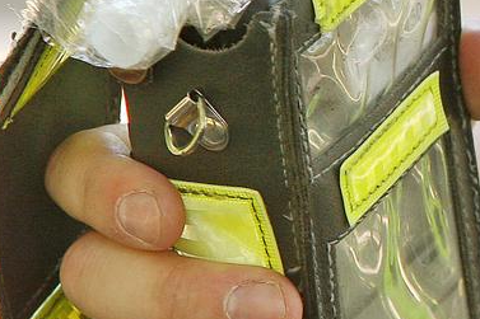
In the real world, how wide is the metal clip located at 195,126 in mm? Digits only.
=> 13
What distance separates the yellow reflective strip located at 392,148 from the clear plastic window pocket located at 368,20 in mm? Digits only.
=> 29
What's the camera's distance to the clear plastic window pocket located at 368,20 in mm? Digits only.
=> 438
